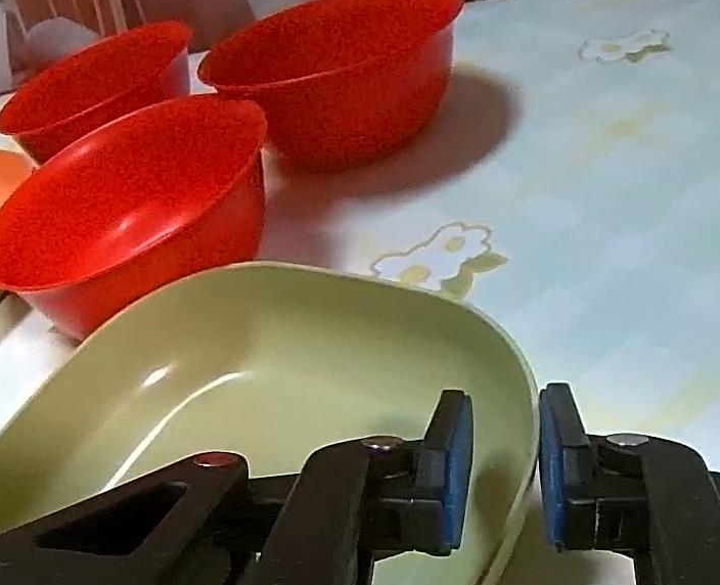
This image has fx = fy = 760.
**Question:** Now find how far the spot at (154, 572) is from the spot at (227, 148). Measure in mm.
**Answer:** Around 230 millimeters, point to point.

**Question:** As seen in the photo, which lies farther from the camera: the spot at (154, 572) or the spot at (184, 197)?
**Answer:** The spot at (184, 197) is further away.

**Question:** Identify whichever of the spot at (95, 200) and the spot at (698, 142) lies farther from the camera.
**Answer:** The farther one is the spot at (95, 200).

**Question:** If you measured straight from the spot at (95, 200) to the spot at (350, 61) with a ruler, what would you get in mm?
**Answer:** They're about 142 millimeters apart.

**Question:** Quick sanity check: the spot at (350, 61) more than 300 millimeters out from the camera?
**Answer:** yes

